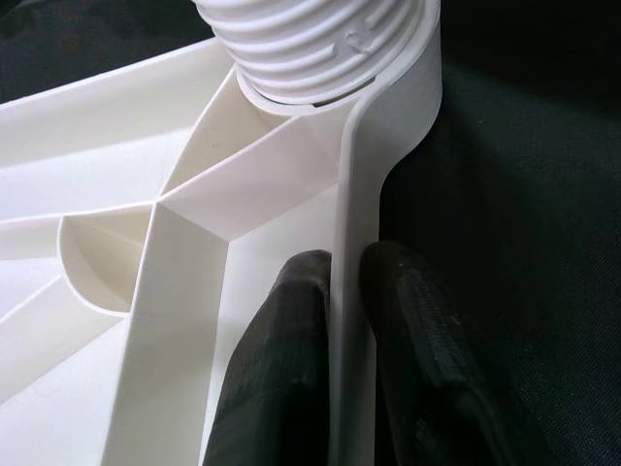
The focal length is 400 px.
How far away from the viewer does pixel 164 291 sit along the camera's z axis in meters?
0.12

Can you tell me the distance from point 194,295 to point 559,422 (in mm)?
108

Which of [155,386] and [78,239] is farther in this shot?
[78,239]

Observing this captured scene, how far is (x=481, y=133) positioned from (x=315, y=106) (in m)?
0.05

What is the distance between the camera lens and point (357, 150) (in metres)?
0.10

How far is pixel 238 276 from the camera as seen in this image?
0.14 meters

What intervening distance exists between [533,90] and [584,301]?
0.07 m

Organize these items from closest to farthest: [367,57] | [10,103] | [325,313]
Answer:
1. [325,313]
2. [367,57]
3. [10,103]

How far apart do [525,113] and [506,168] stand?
1.9cm

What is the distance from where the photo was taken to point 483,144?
0.12m

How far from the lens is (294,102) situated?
0.358 ft

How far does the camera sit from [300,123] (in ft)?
0.36

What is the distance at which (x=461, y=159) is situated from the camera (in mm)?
122

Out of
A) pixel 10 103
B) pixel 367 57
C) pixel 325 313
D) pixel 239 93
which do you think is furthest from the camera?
pixel 10 103

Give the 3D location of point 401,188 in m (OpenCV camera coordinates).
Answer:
(0.028, -0.014, 0.127)

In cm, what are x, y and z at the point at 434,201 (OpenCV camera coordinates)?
(3.7, -0.9, 12.1)

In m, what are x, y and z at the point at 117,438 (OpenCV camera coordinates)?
(-0.048, 0.050, 0.095)

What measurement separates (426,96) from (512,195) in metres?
0.04

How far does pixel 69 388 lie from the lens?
0.503 ft

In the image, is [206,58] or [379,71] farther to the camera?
[206,58]

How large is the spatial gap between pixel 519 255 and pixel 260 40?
0.282ft

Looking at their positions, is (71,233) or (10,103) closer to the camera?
(71,233)

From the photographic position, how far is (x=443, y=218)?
118 millimetres
